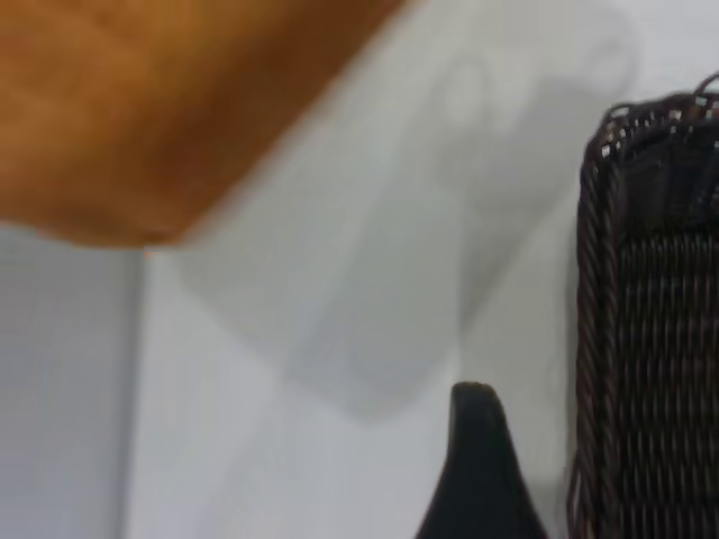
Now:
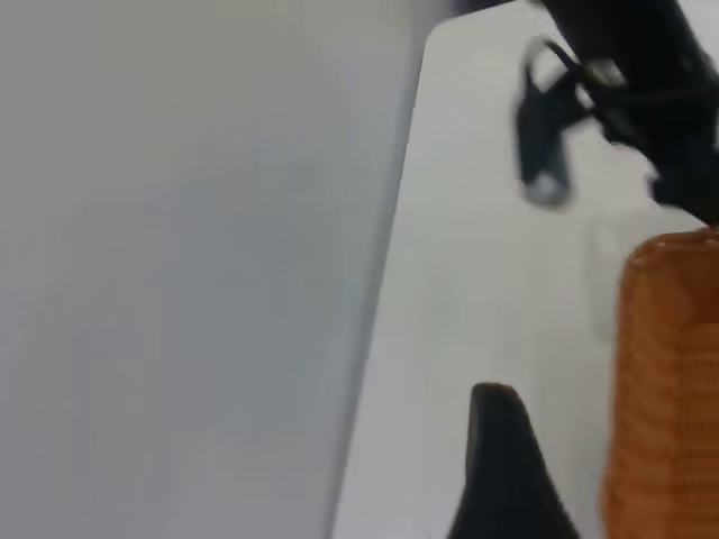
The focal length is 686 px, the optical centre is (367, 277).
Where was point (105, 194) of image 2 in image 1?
out of view
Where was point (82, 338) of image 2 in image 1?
out of view
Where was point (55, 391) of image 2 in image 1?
out of view
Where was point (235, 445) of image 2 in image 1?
out of view
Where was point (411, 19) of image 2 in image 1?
out of view
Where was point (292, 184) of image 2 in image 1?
out of view
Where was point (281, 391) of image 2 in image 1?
out of view
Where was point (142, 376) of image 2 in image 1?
out of view
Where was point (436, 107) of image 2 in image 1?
out of view
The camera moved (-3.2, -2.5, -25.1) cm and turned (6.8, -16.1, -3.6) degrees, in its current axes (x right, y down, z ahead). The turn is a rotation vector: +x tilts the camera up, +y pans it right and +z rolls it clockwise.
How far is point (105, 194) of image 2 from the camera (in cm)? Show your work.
In image 1: out of view, so can't triangulate
Depth ≈ 52.1 cm
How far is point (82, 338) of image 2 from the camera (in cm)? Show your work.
In image 1: out of view, so can't triangulate
Depth ≈ 50.7 cm
